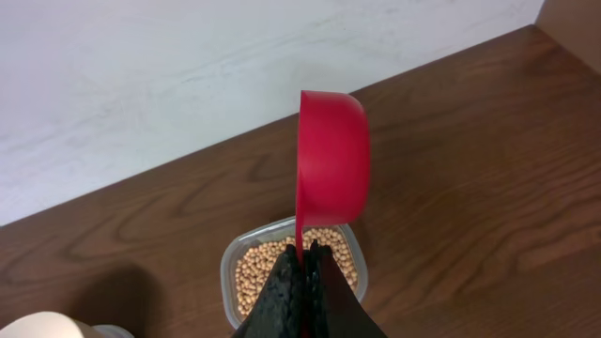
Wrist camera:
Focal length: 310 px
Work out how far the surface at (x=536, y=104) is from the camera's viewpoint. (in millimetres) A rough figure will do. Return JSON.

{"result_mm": 457}

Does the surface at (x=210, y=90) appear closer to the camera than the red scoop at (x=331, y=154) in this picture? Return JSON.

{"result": false}

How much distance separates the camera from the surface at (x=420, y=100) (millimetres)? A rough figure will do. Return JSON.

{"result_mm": 505}

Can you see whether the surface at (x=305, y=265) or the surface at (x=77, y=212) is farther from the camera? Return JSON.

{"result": "surface at (x=77, y=212)"}

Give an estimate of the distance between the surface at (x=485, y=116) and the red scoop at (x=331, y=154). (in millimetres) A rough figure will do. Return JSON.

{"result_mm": 471}

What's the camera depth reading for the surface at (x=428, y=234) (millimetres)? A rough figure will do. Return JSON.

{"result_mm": 394}

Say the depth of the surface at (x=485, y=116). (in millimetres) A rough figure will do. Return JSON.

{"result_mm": 464}

